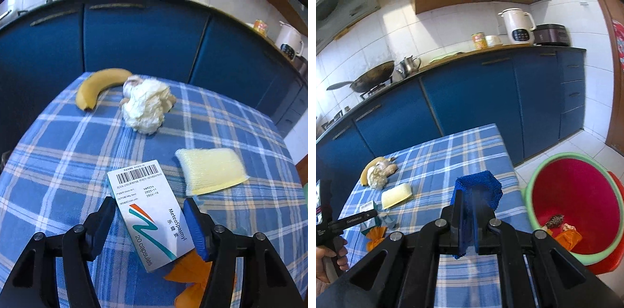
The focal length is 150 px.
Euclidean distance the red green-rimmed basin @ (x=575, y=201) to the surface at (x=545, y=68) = 769 millimetres
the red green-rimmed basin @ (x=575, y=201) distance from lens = 325 millimetres
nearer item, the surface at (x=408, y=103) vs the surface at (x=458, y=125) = The surface at (x=408, y=103)
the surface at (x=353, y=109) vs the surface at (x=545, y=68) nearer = The surface at (x=353, y=109)
